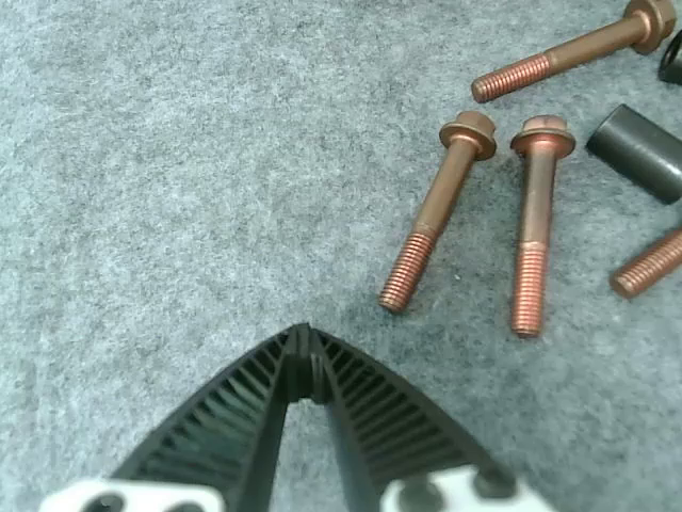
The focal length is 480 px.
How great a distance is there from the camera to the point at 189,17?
0.717 ft

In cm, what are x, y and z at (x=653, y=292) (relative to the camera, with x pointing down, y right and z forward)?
(1.2, 10.1, 15.6)

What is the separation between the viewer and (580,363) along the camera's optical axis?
15.0cm

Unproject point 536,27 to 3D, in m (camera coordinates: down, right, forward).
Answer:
(-0.094, 0.081, 0.197)

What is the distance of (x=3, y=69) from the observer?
219mm

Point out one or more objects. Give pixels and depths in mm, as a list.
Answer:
- sleeve (640, 150): 157 mm

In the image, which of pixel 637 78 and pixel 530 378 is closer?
pixel 530 378

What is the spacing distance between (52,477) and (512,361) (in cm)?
15.2

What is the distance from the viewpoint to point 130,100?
205 mm

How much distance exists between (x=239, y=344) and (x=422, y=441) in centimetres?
9.2

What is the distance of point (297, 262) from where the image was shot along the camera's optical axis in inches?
6.75

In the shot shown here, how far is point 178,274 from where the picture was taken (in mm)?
175

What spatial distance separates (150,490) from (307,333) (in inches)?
2.35

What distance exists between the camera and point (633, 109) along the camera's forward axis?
0.163m

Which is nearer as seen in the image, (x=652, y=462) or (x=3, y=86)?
(x=652, y=462)

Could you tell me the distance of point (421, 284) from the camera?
0.164 metres

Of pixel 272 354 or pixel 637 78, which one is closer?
pixel 272 354

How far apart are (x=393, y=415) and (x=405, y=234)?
0.088 meters
